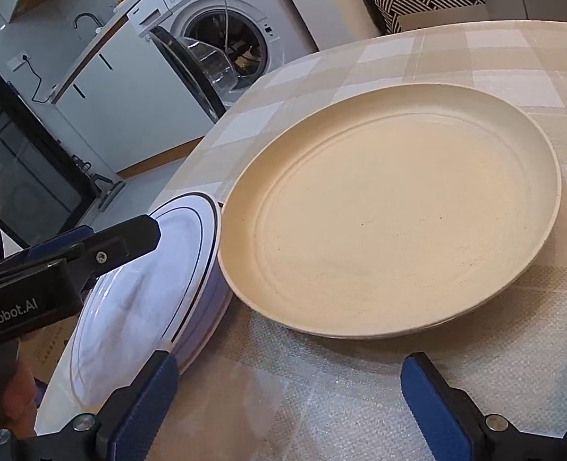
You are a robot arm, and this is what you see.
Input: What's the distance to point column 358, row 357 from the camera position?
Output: 12.9 centimeters
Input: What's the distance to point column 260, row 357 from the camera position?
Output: 15.2 centimeters
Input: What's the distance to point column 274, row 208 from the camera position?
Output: 22.0 centimeters
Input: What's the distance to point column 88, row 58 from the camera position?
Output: 136.4 centimeters
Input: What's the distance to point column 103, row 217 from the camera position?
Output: 196.6 centimeters
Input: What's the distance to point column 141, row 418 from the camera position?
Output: 7.4 centimeters
